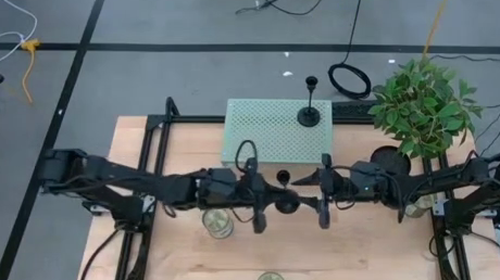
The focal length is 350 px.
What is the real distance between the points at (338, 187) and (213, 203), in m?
0.285
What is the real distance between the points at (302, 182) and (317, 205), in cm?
7.6
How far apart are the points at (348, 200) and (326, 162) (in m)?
0.106
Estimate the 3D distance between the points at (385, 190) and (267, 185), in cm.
27.3
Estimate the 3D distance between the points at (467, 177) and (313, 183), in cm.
35.1
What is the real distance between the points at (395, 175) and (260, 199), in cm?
31.9
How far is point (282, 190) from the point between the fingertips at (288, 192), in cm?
2.1
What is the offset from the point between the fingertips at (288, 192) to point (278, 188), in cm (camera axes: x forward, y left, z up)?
-1.4, 2.4, 1.2
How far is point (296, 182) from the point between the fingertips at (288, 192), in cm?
3.1
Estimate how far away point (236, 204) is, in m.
0.797
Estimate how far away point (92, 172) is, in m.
0.669
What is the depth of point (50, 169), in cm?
67.5
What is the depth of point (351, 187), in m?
0.816
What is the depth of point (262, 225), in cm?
77.1
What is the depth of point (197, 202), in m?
0.735
